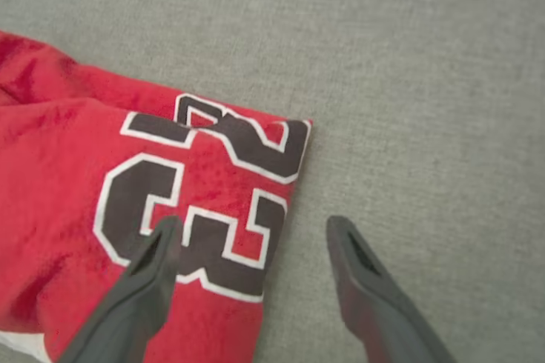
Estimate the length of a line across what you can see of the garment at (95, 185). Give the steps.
Actual size ≈ 14.0 cm
Edges: (46, 348), (128, 78)
Apparent size = √((128 − 46)² + (348 − 78)²) = 282 px
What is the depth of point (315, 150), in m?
0.171
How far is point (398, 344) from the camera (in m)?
0.071
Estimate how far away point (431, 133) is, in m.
0.161
